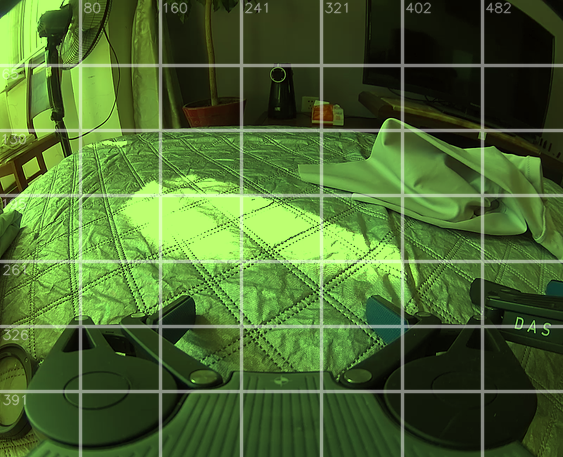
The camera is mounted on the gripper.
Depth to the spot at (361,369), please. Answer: 5.9 cm
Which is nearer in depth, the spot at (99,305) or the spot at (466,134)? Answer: the spot at (99,305)
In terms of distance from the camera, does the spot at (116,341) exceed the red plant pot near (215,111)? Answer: no
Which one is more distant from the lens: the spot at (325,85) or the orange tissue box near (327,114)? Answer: the spot at (325,85)
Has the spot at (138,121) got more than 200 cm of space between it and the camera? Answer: no
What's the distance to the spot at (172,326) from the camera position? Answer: 9.8 cm
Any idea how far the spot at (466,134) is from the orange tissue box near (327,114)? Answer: 56.0 cm
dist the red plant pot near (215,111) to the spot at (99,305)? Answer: 80.6 cm
